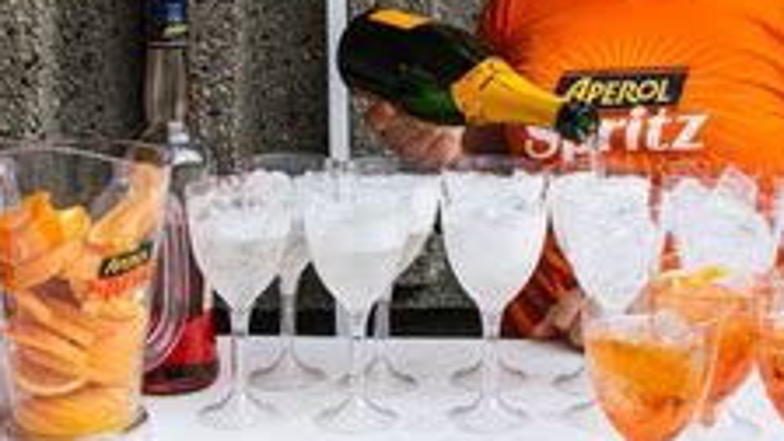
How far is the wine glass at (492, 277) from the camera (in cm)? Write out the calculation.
Edge pixels: (492, 172), (492, 431)
Actual span ≈ 22.8 cm
Span in the image = 431 - 172 = 259 px
Focal length ≈ 1410 px
Distance from the camera = focal length · actual span / span in the image = 1410 · 22.8 / 259 = 124.1 cm
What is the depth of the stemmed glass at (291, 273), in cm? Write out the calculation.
Edge pixels: (288, 153), (288, 393)
Actual span ≈ 22.0 cm
Span in the image = 393 - 153 = 240 px
Distance from the camera = focal length · actual span / span in the image = 1410 · 22.0 / 240 = 129.2 cm
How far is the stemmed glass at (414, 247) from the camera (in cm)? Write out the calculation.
Edge pixels: (412, 173), (390, 395)
Actual span ≈ 20.5 cm
Span in the image = √((412 - 390)² + (395 - 173)²) = 223 px
Distance from the camera = focal length · actual span / span in the image = 1410 · 20.5 / 223 = 129.6 cm
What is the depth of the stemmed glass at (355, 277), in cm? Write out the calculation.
Edge pixels: (357, 174), (357, 431)
Actual span ≈ 22.2 cm
Span in the image = 431 - 174 = 257 px
Distance from the camera = focal length · actual span / span in the image = 1410 · 22.2 / 257 = 121.8 cm
